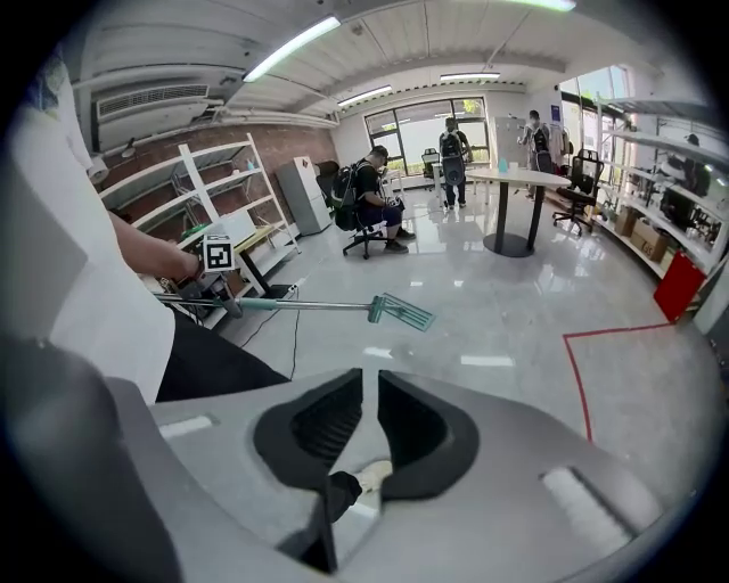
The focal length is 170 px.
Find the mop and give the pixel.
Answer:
[402,311]

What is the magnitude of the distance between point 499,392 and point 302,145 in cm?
529.6

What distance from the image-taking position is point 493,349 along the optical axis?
0.697 m

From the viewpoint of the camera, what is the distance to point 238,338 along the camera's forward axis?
3.952 ft

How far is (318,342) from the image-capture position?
40.26 inches

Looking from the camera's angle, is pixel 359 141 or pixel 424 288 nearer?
pixel 424 288

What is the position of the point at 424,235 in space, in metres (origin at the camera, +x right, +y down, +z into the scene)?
(0.605, -0.587, 1.740)

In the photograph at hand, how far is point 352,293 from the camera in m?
1.291

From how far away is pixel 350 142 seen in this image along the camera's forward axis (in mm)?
3666

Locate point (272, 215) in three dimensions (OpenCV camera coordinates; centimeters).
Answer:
(-154.8, -121.7, 248.3)

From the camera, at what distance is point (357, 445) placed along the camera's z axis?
1.835 ft

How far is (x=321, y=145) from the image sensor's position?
12.254ft

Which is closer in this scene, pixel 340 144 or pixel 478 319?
pixel 478 319

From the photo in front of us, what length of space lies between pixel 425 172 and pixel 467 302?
4.146m

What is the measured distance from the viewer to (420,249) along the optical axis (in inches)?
60.05

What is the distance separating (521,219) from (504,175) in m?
0.988

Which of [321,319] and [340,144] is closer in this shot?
[321,319]

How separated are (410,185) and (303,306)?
14.725ft
